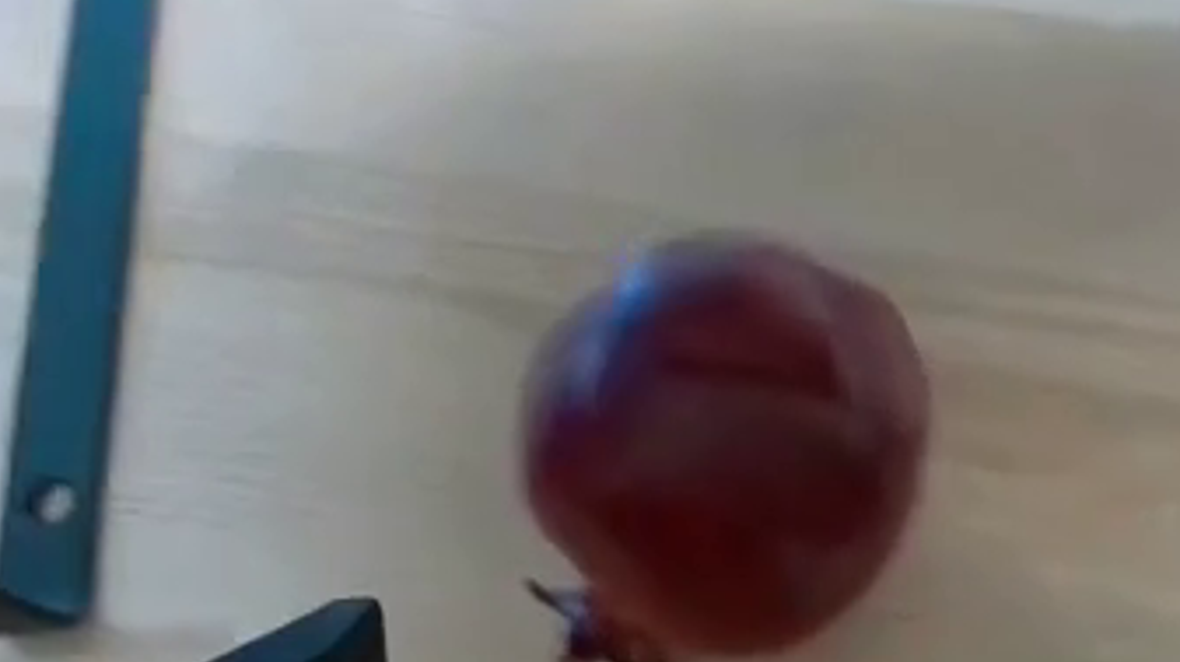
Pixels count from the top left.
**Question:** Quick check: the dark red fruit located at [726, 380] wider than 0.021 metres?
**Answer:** yes

